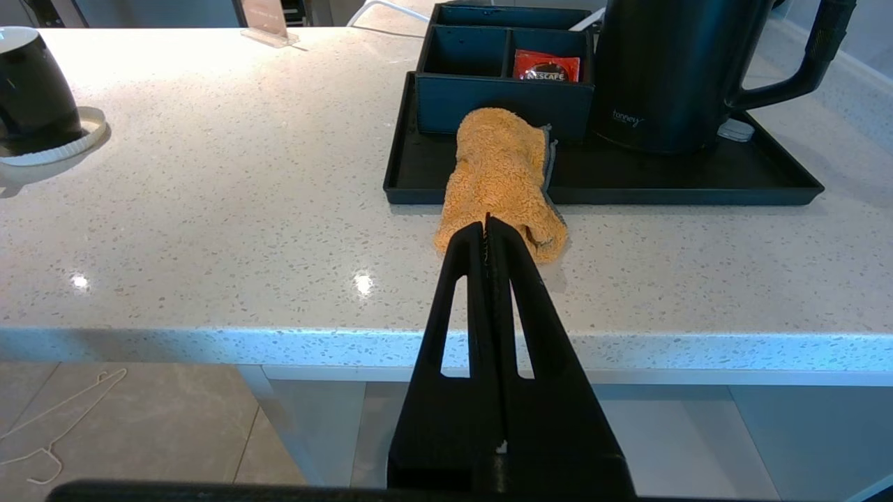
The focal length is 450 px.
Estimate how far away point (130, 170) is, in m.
0.401
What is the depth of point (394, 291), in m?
0.293
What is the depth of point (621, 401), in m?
1.007
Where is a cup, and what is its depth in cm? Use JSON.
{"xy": [31, 86], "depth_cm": 39.5}
